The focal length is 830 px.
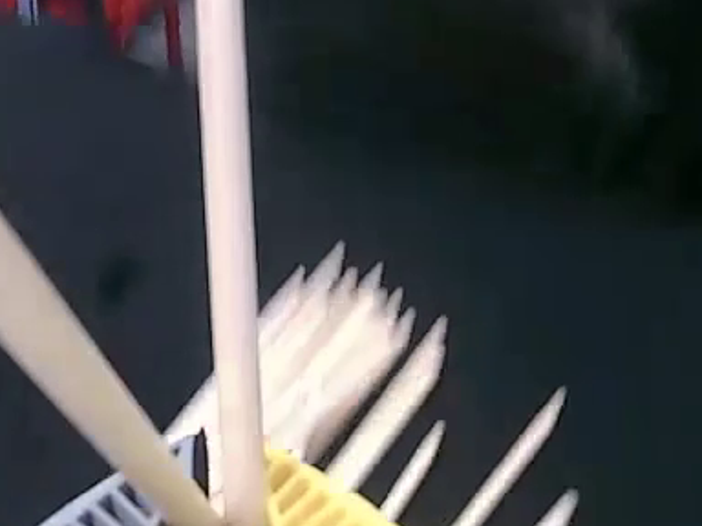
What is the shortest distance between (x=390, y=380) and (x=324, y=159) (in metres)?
0.172

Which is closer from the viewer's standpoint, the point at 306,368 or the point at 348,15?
the point at 306,368

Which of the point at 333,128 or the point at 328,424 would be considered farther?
the point at 333,128

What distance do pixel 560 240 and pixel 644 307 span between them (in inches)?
2.26

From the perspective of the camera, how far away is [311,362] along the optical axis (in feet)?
1.200

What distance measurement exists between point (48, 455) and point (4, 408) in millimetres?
33

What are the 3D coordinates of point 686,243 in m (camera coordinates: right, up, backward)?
(0.179, 0.010, -0.477)

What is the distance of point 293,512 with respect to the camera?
0.357ft

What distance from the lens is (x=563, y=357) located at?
1.303 feet

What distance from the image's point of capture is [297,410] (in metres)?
0.345

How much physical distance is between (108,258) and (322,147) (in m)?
0.156

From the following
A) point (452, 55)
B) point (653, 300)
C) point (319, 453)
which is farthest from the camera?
point (452, 55)

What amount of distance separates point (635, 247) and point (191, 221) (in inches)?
9.35

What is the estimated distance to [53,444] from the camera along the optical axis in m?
0.324

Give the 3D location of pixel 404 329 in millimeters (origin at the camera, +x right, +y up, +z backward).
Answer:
(25, -31, -392)

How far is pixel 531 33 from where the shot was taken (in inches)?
23.50

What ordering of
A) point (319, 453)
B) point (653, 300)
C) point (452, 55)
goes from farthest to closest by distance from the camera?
point (452, 55) → point (653, 300) → point (319, 453)

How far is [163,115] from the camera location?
20.37 inches

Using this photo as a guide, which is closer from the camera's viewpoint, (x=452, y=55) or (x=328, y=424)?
(x=328, y=424)

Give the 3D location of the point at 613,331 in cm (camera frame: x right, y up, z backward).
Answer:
(12.4, -3.3, -41.5)

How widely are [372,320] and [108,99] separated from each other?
0.816ft

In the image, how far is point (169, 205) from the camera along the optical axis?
0.450 metres

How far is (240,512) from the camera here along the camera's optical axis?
4.35 inches
